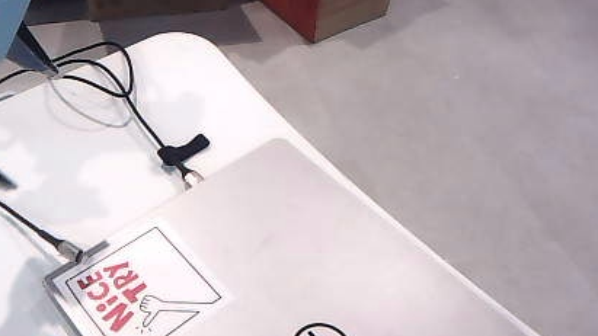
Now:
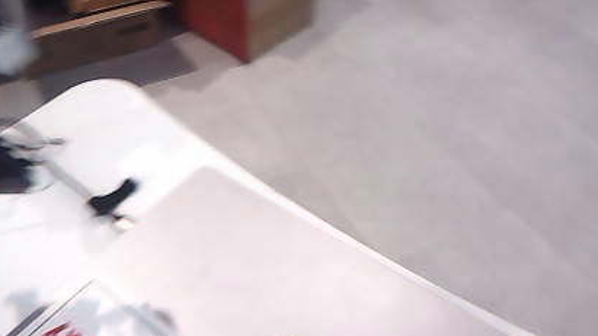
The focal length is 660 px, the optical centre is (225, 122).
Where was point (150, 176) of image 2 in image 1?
[220, 137]
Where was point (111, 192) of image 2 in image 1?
[182, 145]
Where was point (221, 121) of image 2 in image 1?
[276, 96]
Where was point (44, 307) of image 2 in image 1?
[106, 244]
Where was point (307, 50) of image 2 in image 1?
[374, 40]
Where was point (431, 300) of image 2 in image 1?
[495, 314]
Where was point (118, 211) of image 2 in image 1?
[187, 165]
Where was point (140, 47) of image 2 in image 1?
[207, 8]
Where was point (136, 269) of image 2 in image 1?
[198, 226]
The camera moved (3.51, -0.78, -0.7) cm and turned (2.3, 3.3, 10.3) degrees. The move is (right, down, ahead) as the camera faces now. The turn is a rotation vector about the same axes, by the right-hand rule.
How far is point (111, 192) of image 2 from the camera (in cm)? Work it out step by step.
Same point in image 1: (182, 145)
Lens distortion: small
Corrected for the turn = (182, 145) rotated by (-2.3, -3.3, -10.3) degrees = (151, 182)
Parallax in x = 151 - 111 = 40 px
Pixels from centre = 151 - 225 = -74 px
Depth = (focal length * move right - pixels from centre * move ahead) / parallax = (660 * 3.51 - (-74) * (-0.7)) / 40 = (2316.6 - 51.8) / 40 = 2264.8 / 40 = 56.6 cm
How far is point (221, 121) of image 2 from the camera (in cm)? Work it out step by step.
Same point in image 1: (276, 96)
Lens distortion: small
Corrected for the turn = (276, 96) rotated by (-2.3, -3.3, -10.3) degrees = (235, 117)
Parallax in x = 235 - 221 = 14 px
Pixels from centre = 235 - 225 = 10 px
Depth = (focal length * move right - pixels from centre * move ahead) / parallax = (660 * 3.51 - 10 * (-0.7)) / 14 = (2316.6 - (-7)) / 14 = 2323.6 / 14 = 166.0 cm
